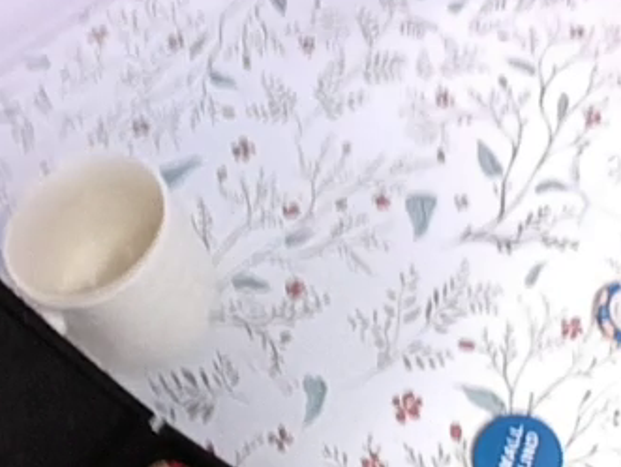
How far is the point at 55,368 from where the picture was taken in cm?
26.0

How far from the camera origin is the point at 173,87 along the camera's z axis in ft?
1.52

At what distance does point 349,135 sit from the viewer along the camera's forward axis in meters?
0.42

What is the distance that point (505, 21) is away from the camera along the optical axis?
0.47 metres

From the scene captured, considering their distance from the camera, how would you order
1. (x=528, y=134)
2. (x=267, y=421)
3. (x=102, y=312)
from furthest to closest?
(x=528, y=134) > (x=267, y=421) > (x=102, y=312)

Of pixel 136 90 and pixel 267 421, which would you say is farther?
pixel 136 90

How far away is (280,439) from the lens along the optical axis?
12.72 inches

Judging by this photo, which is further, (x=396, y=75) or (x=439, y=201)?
(x=396, y=75)

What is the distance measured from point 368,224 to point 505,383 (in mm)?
126

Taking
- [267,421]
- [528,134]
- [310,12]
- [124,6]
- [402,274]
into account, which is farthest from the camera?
[124,6]

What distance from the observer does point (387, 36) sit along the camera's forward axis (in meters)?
0.47

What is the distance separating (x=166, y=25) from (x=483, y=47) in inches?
10.05

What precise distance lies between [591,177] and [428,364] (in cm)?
17.0

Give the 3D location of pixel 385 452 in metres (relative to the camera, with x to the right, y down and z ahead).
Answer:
(0.038, 0.112, 0.314)

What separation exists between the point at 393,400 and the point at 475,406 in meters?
0.04

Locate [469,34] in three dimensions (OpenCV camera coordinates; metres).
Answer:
(0.122, -0.153, 0.466)

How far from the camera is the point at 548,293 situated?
0.35 m

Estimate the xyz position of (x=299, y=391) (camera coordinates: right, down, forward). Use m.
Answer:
(-0.006, 0.084, 0.336)

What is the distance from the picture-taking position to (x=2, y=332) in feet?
0.78

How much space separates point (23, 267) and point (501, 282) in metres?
0.26

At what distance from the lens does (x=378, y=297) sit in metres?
0.36

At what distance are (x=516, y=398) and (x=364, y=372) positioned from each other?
0.274ft

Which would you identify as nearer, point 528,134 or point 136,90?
point 528,134
